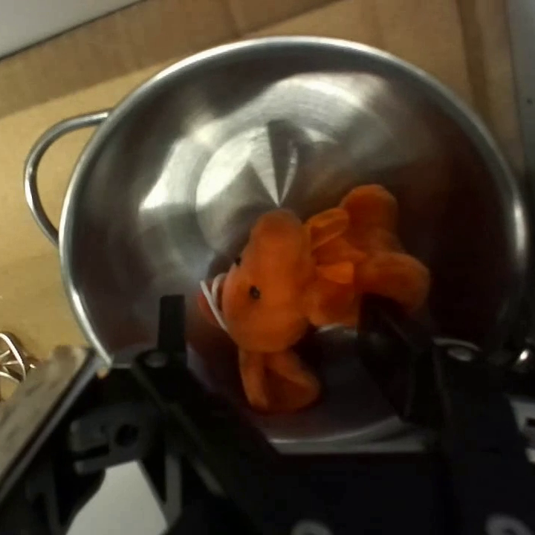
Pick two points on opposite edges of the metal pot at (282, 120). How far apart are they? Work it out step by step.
True size ≈ 16.3 cm
Edge pixels: (28, 201), (519, 189)
Size in pixels = √((519 − 28)² + (201 − 189)²) = 491 px
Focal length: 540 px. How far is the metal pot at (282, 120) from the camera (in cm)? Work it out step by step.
Distance from the camera = focal length × true size ÷ size in pixels = 540 × 16.3 ÷ 491 = 17.9 cm
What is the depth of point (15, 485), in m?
0.085
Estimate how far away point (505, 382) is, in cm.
11.5
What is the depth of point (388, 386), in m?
0.122
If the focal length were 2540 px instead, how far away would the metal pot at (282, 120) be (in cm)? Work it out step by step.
Distance from the camera = focal length × true size ÷ size in pixels = 2540 × 16.3 ÷ 491 = 84.3 cm
